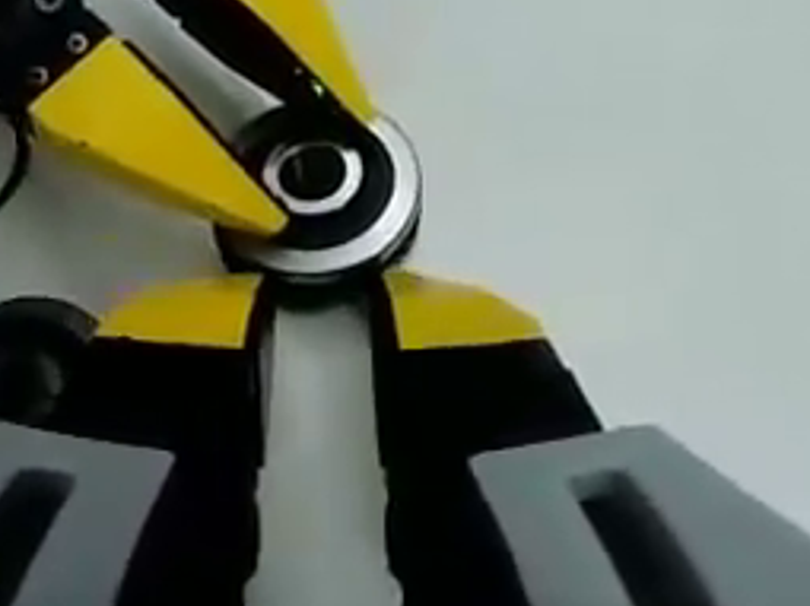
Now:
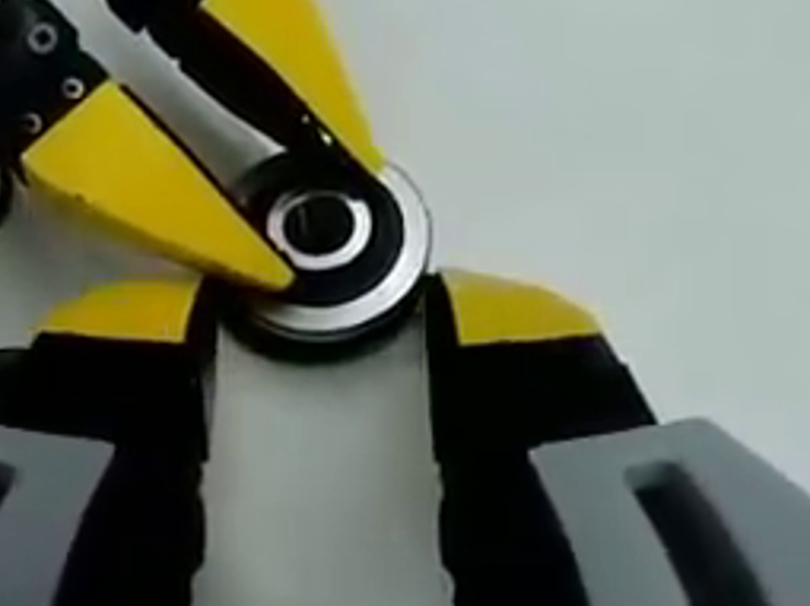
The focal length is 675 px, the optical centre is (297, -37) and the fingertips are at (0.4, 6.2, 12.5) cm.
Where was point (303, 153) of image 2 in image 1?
[298, 106]
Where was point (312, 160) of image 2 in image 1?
[307, 112]
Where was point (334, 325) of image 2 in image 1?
[325, 267]
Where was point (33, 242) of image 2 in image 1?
[49, 198]
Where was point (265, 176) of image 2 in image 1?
[262, 128]
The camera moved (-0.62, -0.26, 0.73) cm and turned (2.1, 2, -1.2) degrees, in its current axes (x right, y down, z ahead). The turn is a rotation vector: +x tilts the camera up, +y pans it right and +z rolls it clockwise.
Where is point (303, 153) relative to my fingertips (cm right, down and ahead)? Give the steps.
Same point in image 1: (298, 106)
Lens distortion: small
Corrected for the turn = (298, 106) rotated by (-2.1, -2, 1.2) degrees = (271, 132)
Disparity in x = 271 - 303 = -32 px
Pixels from centre = 271 - 297 = -26 px
Depth = (focal length × move right - pixels from centre × move ahead) / disparity = (675 × (-0.62) - (-26) × 0.73) / (-32) = (-418.5 - (-18.98)) / (-32) = -399.52 / (-32) = 12.5 cm
Right of the camera = (x - centre x) × depth / focal length = (303 - 297) × 12.5 / 675 = 0.1 cm
Down from the camera = (y - centre y) × depth / focal length = (153 - (-37)) × 12.5 / 675 = 3.5 cm
From the fingertips = (right, down, depth) - fingertips = (0.1, 3.5, 12.5) - (0.4, 6.2, 12.5) = (-0.3, -2.7, 0.0) cm
Is that point where the fingertips would close? no
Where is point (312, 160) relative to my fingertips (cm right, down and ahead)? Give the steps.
Same point in image 1: (307, 112)
Lens distortion: small
Corrected for the turn = (307, 112) rotated by (-2.1, -2, 1.2) degrees = (280, 138)
Disparity in x = 280 - 312 = -32 px
Pixels from centre = 280 - 297 = -17 px
Depth = (focal length × move right - pixels from centre × move ahead) / disparity = (675 × (-0.62) - (-17) × 0.73) / (-32) = (-418.5 - (-12.41)) / (-32) = -406.09 / (-32) = 12.7 cm
Right of the camera = (x - centre x) × depth / focal length = (312 - 297) × 12.7 / 675 = 0.3 cm
Down from the camera = (y - centre y) × depth / focal length = (160 - (-37)) × 12.7 / 675 = 3.7 cm
From the fingertips = (right, down, depth) - fingertips = (0.3, 3.7, 12.7) - (0.4, 6.2, 12.5) = (-0.1, -2.5, 0.2) cm
Is that point where the fingertips would close? no
